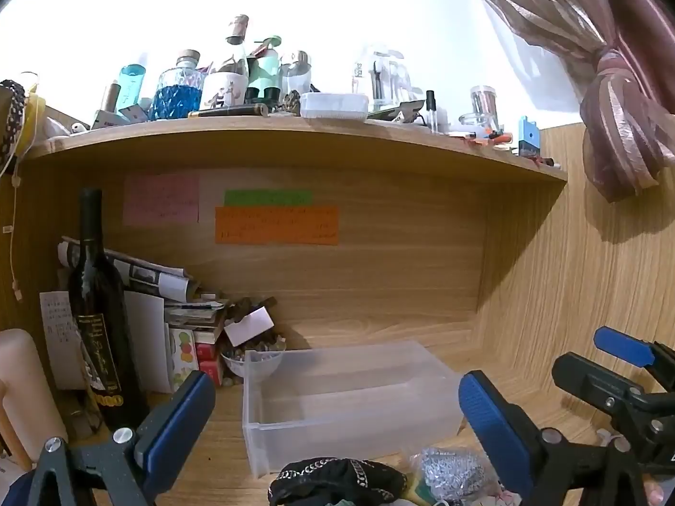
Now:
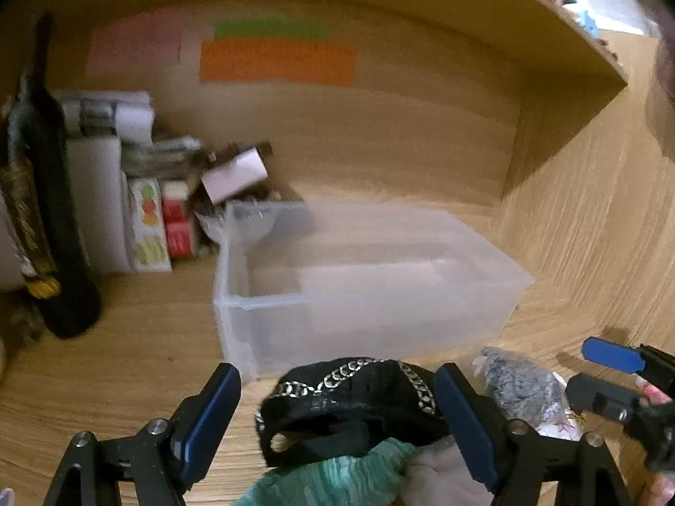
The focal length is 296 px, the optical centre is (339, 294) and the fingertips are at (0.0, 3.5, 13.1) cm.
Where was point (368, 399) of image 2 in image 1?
[329, 479]
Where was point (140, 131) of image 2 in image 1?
[177, 292]
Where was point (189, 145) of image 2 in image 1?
[213, 305]
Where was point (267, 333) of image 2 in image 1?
[277, 444]
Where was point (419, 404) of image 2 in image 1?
[357, 481]
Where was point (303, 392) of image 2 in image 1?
[294, 475]
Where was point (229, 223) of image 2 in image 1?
[248, 365]
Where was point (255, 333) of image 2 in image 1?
[268, 443]
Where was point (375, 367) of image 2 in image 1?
[334, 462]
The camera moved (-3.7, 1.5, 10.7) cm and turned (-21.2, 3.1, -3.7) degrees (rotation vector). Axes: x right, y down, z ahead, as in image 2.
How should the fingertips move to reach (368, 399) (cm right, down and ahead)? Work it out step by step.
In image 1: (329, 479)
Lens distortion: too large to triangulate
Estimated depth ≈ 11.0 cm
Right of the camera ≈ 1.1 cm
Down from the camera ≈ 4.1 cm
From the fingertips = (right, down, depth) − fingertips = (1.1, 4.1, 11.0) − (0.0, 3.5, 13.1) = (1.1, 0.6, -2.1) cm
Would closing now pinch that exact spot? yes
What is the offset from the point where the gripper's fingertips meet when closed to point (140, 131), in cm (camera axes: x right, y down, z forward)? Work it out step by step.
In image 1: (177, 292)
Lens distortion: too large to triangulate
Estimated depth ≈ 19.5 cm
Right of the camera ≈ -18.3 cm
Down from the camera ≈ -15.1 cm
From the fingertips = (right, down, depth) − fingertips = (-18.3, -15.1, 19.5) − (0.0, 3.5, 13.1) = (-18.3, -18.6, 6.4) cm
Would closing now pinch that exact spot? no
